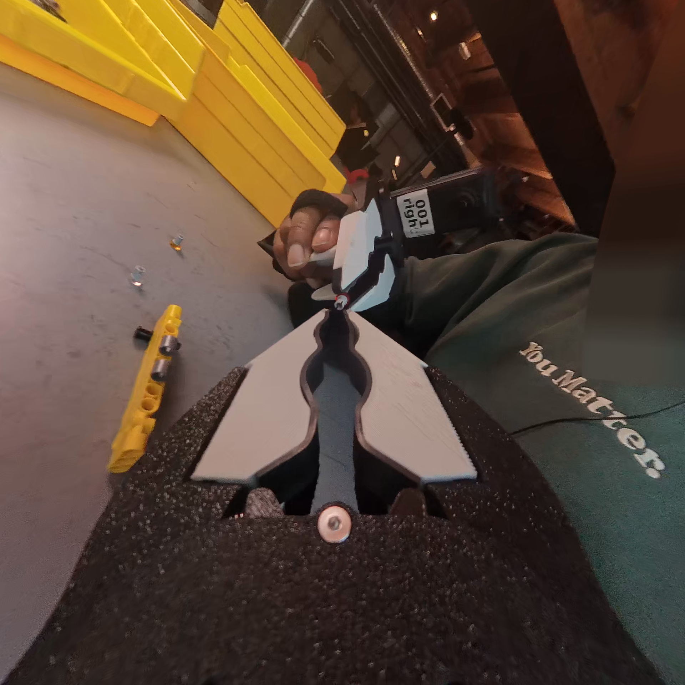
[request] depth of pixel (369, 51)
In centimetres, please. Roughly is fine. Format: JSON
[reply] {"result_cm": 446}
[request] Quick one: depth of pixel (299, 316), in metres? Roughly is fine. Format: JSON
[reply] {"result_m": 0.30}
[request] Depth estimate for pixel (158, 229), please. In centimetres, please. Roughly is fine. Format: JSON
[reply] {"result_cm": 24}
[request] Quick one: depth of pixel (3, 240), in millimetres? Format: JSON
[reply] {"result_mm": 146}
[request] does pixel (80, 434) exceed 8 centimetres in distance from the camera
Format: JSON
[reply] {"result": true}
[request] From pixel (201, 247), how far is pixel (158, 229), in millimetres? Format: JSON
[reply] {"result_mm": 35}
